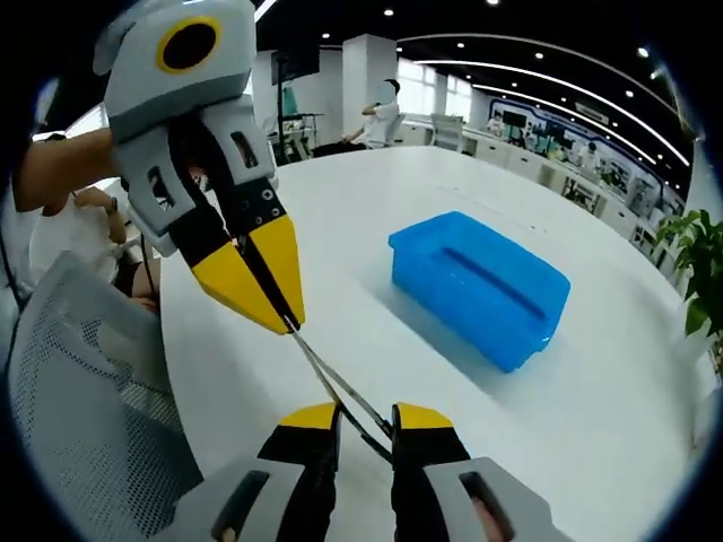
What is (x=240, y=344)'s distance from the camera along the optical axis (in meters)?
0.189

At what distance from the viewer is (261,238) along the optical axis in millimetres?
91

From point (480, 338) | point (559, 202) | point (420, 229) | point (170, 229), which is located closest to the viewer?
point (170, 229)

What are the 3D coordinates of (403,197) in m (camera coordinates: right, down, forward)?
(0.075, -0.173, 0.432)

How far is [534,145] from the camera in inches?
125.06

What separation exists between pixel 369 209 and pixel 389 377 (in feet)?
0.960

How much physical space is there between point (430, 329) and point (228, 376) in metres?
0.181

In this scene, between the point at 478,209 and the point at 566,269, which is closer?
the point at 566,269

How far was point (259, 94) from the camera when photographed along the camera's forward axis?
8.532 feet

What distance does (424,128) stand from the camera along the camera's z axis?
2.350 metres

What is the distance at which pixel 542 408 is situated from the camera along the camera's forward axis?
0.142 meters

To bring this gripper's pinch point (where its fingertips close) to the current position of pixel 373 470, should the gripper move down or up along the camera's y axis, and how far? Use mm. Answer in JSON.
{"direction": "down", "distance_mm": 56}

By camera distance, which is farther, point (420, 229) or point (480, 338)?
point (420, 229)

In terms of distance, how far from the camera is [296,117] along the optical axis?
1.412 m

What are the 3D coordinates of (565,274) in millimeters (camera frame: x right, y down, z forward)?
(313, -19, 276)

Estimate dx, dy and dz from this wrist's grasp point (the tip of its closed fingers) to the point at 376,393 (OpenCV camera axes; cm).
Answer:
(0.5, 1.7, 3.8)

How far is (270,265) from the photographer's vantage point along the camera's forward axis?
9.3 cm

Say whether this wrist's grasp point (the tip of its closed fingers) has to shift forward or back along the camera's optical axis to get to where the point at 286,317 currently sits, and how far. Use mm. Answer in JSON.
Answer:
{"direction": "back", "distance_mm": 25}

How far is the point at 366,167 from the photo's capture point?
0.590 m

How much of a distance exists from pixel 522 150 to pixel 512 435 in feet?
8.498

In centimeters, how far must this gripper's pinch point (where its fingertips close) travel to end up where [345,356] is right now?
6.5

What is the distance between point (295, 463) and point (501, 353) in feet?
0.565

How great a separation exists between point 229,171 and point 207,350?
0.557 feet

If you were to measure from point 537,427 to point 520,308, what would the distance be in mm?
132

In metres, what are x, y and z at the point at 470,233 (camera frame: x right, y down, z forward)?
(0.128, -0.065, 0.264)

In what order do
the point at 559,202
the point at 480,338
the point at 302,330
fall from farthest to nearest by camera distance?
the point at 559,202
the point at 302,330
the point at 480,338

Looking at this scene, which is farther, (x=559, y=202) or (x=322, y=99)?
(x=322, y=99)
